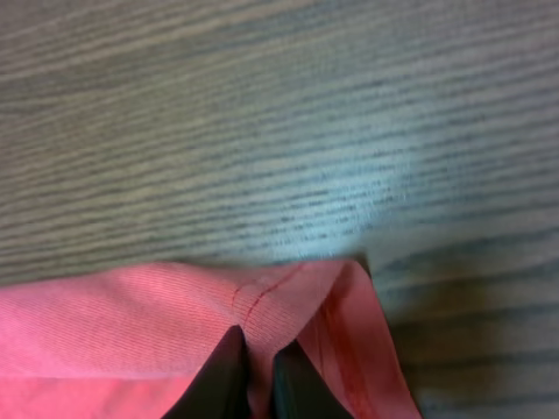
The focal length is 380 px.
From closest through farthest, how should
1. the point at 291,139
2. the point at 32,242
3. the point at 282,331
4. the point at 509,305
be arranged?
the point at 282,331, the point at 509,305, the point at 291,139, the point at 32,242

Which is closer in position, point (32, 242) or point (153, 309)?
point (153, 309)

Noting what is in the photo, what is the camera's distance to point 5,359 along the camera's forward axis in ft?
0.473

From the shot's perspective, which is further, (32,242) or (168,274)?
(32,242)

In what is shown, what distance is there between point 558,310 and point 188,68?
14.3 cm

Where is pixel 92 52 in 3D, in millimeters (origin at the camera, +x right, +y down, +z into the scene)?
(-80, -67, 156)

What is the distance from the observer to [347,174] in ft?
0.407

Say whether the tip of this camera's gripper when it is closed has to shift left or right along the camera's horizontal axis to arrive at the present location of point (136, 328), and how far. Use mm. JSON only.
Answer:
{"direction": "left", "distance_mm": 45}

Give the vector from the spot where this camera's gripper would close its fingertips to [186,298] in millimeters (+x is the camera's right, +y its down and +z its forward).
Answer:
(-26, -3, 35)

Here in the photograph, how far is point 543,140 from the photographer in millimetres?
112

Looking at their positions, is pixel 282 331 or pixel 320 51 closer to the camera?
pixel 282 331

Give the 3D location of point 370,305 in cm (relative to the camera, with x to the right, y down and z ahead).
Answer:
(2.7, 2.9, 11.6)

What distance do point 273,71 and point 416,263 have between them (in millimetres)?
81

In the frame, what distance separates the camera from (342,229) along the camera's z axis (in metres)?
0.122

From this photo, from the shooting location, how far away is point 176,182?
0.139 m

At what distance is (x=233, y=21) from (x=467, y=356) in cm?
13.7

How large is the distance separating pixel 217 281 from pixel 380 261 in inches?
2.10

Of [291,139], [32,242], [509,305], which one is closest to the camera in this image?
[509,305]

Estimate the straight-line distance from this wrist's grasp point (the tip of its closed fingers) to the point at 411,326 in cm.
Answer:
4.9

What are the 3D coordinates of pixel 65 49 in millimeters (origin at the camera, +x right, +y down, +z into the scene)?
(-94, -71, 160)

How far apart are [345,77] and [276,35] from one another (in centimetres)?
3.1

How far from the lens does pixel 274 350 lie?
0.080 meters

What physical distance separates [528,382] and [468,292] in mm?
27

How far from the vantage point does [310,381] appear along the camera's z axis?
0.214ft

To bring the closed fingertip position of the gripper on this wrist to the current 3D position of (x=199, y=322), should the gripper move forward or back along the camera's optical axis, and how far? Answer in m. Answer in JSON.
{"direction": "forward", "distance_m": 0.033}

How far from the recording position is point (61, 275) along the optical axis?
14.8 cm

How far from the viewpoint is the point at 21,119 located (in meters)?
0.162
